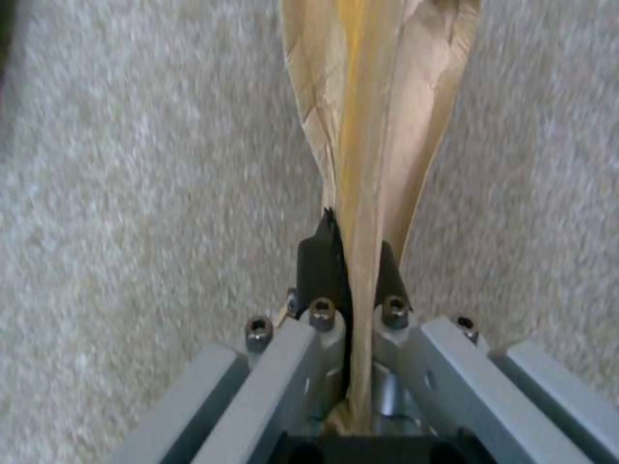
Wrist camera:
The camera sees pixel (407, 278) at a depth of 5.4 in.
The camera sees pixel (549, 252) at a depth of 5.1 in.
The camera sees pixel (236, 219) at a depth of 5.7 in.
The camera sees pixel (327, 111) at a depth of 5.1 in.
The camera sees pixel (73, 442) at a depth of 6.0 in.
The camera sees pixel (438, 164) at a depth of 5.3 in.
